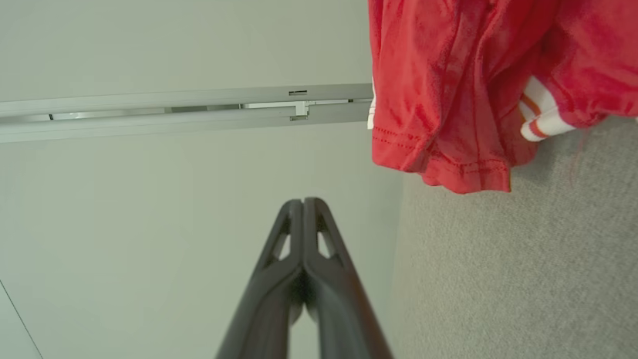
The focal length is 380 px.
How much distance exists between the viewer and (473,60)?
0.487ft

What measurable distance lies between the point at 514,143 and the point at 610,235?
5.2cm

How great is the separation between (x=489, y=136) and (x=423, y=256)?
0.628 ft

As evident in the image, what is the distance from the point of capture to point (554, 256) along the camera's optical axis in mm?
185

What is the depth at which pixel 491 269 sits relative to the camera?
23.6 centimetres

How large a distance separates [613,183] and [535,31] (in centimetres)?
6.6

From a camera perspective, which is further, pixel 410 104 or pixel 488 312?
pixel 488 312

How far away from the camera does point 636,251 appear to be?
0.145 metres

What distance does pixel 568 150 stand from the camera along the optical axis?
174mm

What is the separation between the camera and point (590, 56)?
0.138 metres

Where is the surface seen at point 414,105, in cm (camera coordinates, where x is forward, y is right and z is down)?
(16.4, 4.0, -3.1)

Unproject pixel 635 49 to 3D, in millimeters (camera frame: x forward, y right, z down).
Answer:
(123, 99, -40)

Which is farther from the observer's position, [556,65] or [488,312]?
[488,312]

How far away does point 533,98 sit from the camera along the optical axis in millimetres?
167

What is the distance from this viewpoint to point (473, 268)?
0.256m

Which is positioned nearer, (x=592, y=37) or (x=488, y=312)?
(x=592, y=37)

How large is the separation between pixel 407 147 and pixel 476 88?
3.6 centimetres

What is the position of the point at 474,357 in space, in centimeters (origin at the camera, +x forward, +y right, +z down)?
(25.9, 10.3, 11.8)

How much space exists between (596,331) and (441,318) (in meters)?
0.151

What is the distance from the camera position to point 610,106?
133 millimetres

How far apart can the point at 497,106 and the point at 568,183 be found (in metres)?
0.047
